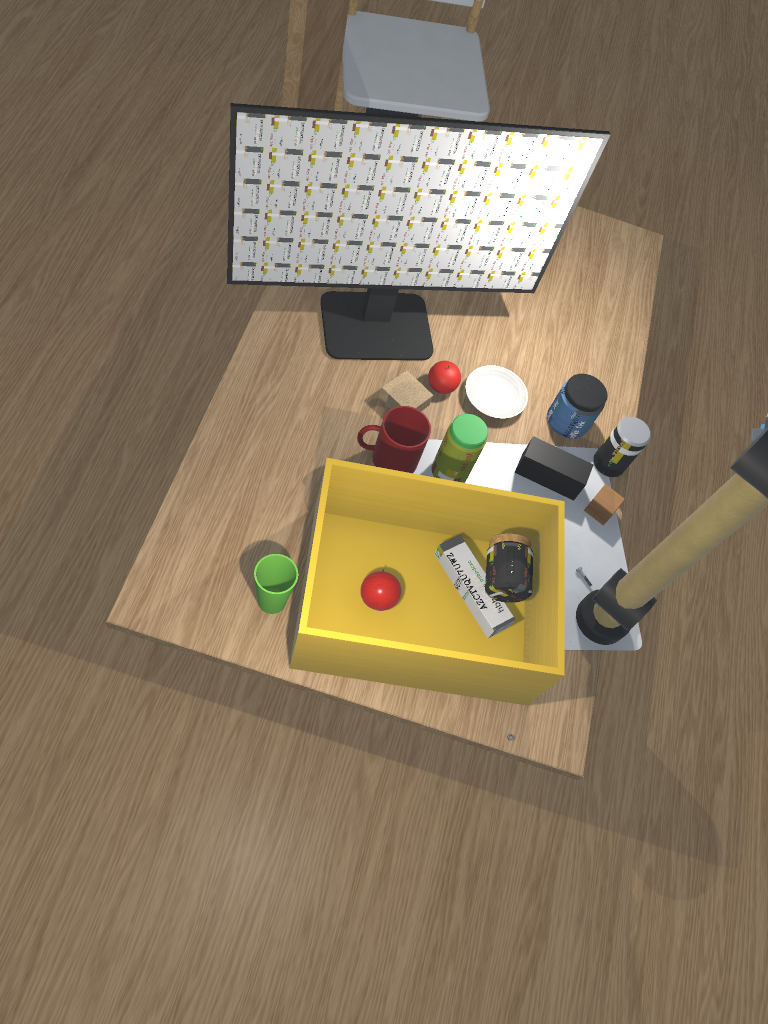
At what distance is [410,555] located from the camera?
1492 millimetres

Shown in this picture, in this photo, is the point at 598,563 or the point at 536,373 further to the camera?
the point at 536,373

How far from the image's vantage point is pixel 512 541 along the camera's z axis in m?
1.41

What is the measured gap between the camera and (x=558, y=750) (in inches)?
54.24

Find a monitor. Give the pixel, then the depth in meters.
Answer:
[396,213], 1.454 meters

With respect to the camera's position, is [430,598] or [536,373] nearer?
[430,598]

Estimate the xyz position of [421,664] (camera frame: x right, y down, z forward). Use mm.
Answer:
(57, 231, 1279)

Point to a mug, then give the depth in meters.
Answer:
[403, 432], 1.576 meters

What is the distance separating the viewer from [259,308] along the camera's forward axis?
5.557 ft

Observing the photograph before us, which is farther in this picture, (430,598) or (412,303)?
(412,303)

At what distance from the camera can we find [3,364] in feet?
7.70

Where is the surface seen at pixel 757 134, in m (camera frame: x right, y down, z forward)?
(1.539, -1.556, 3.481)

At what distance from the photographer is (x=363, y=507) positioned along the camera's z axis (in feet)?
4.82

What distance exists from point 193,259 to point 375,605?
5.486 ft

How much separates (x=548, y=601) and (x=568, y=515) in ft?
0.93

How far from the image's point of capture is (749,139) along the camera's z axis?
345.5 centimetres

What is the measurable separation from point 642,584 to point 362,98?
1.79 meters

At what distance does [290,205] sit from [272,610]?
0.67 m

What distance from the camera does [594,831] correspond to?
80.14 inches
